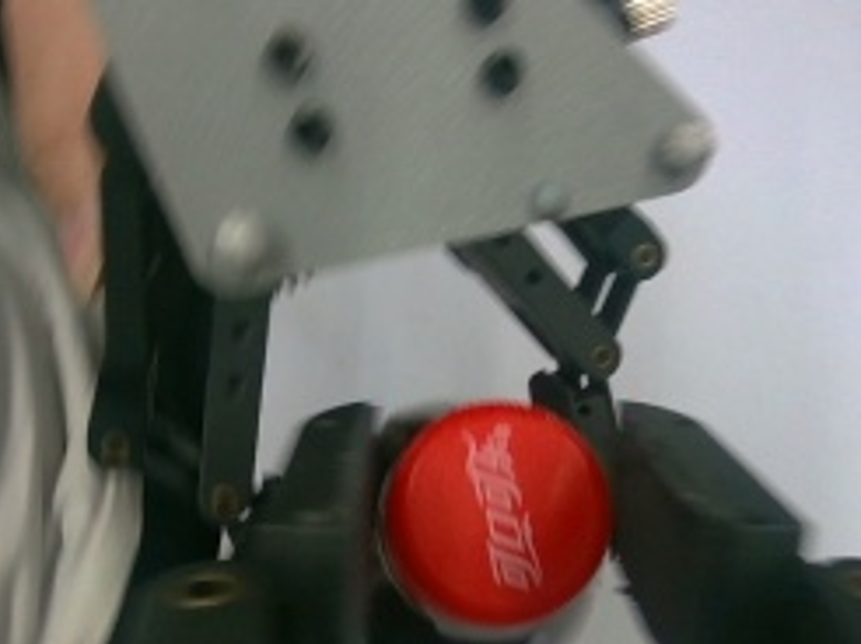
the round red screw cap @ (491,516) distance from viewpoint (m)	0.095
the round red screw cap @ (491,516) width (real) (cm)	2.9
